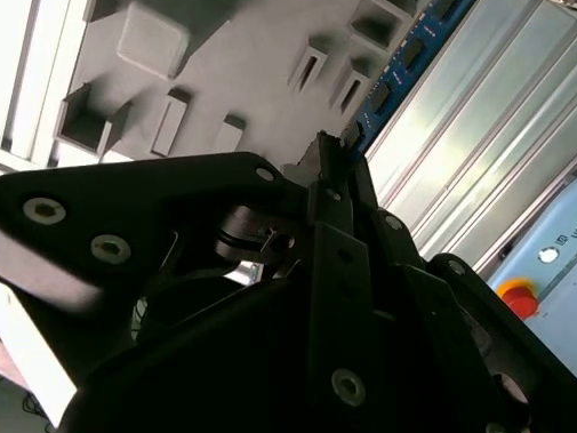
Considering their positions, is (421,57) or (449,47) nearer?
(421,57)

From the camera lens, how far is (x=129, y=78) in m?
0.348

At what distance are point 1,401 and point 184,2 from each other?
6.689ft

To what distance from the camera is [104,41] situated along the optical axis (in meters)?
0.333

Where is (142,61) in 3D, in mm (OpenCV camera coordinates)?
(-66, -70, 204)

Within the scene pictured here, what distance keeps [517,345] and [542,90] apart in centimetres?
31.2

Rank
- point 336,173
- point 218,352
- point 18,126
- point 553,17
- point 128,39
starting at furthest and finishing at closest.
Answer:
1. point 18,126
2. point 553,17
3. point 128,39
4. point 336,173
5. point 218,352

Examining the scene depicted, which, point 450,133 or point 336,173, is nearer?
point 336,173

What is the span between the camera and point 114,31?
32.9cm

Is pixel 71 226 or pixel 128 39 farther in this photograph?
pixel 128 39

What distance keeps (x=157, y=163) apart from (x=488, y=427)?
0.258ft

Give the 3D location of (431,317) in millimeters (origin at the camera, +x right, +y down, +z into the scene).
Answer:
(28, 20, 88)

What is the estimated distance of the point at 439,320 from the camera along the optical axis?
0.288ft

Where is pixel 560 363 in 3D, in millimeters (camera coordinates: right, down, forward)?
(60, 33, 99)

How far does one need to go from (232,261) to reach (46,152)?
35.3 centimetres

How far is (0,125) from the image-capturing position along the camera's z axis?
0.384 meters

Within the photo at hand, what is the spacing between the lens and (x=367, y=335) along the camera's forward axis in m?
0.077

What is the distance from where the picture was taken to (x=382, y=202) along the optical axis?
1.330ft

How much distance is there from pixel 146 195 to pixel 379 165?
31.8cm

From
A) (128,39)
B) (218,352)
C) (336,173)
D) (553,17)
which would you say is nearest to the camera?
(218,352)

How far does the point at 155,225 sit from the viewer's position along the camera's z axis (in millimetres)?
83

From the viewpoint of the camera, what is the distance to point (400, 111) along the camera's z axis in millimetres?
358

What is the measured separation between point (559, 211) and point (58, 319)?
15.27 inches
